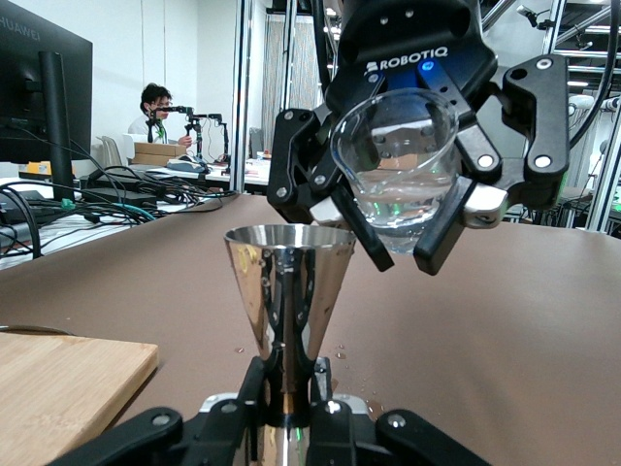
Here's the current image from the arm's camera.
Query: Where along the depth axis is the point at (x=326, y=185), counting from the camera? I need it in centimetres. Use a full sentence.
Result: Seen from the camera, the point at (x=326, y=185) lies at a depth of 20.8 centimetres.
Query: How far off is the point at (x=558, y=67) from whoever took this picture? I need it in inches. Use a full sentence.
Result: Along the camera's viewing axis, the point at (x=558, y=67) is 7.2 inches out.
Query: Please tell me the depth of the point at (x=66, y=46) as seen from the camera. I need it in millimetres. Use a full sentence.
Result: The estimated depth of the point at (x=66, y=46) from the camera is 927 millimetres.
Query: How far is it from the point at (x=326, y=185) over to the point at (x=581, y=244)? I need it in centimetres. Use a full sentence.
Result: In the real scene, the point at (x=326, y=185) and the point at (x=581, y=244) are separated by 101.5 centimetres, point to point.
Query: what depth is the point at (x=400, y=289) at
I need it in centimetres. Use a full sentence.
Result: The estimated depth of the point at (x=400, y=289) from the camera is 53.2 centimetres.
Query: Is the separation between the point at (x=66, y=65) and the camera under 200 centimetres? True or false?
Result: True
